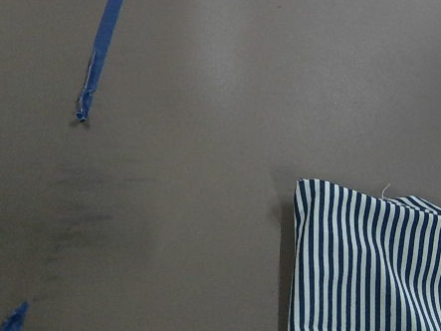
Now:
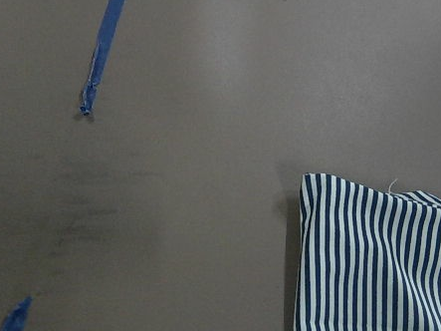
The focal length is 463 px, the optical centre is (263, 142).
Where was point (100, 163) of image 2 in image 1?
[96, 169]
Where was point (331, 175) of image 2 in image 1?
[325, 181]
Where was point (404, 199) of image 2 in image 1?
[397, 205]
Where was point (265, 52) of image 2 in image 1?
[260, 58]
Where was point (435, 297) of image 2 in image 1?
[428, 301]
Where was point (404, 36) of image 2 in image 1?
[398, 42]
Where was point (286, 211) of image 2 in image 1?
[280, 217]
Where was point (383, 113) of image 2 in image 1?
[377, 118]
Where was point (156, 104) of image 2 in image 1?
[152, 110]
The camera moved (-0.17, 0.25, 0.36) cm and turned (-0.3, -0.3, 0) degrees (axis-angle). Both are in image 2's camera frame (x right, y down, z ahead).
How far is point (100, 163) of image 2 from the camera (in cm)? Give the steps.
Same point in image 1: (96, 169)
Lens distortion: small
Corrected for the turn = (96, 169) rotated by (0.3, 0.3, 0) degrees = (99, 167)
Disparity in y = 167 − 163 = 4 px, too small to triangulate
Depth by eye ≈ 27.4 cm
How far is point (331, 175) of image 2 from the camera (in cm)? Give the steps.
Same point in image 1: (325, 181)
Lens distortion: small
Corrected for the turn = (325, 181) rotated by (0.3, 0.3, 0) degrees = (327, 179)
Disparity in x = 327 − 331 = -4 px, too small to triangulate
Depth by eye ≈ 30.7 cm
